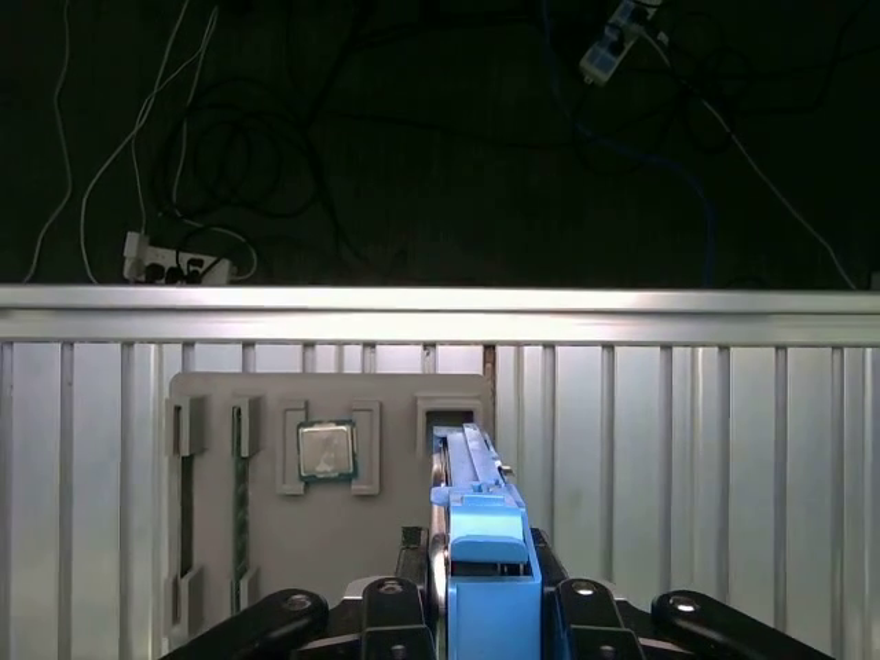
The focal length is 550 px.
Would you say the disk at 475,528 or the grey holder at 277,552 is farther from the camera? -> The grey holder
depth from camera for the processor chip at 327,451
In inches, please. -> 13.4 inches
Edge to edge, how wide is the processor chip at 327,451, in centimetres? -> 3.6 centimetres
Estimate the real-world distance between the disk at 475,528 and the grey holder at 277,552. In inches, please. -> 10.5 inches
